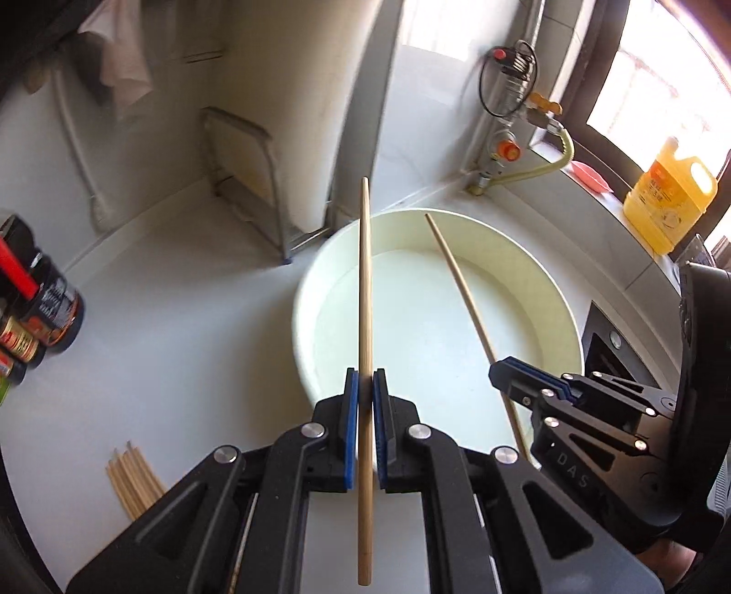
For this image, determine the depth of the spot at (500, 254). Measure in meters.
0.317 m
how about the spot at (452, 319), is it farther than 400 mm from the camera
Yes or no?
No
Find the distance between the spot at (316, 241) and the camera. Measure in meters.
0.363 m
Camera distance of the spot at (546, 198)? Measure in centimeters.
40.8 cm
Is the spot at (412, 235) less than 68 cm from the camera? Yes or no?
Yes
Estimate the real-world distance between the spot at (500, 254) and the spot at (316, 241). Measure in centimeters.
23.9 cm
